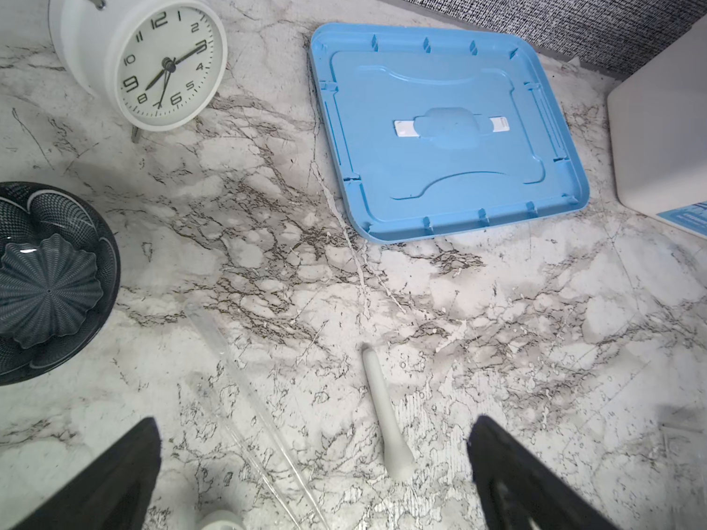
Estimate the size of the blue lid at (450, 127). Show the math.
Actual span ≈ 24.6 cm
Opposite edges: (432, 28), (469, 229)
Apparent span = √((469 − 432)² + (229 − 28)²) = 204 px
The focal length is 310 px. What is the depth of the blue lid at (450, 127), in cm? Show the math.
Distance from the camera = focal length × actual span ÷ apparent span = 310 × 24.6 ÷ 204 = 37.4 cm
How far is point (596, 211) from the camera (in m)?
0.414
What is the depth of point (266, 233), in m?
0.291
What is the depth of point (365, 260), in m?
0.311
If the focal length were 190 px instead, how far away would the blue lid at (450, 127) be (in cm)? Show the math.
Distance from the camera = focal length × actual span ÷ apparent span = 190 × 24.6 ÷ 204 = 22.9 cm
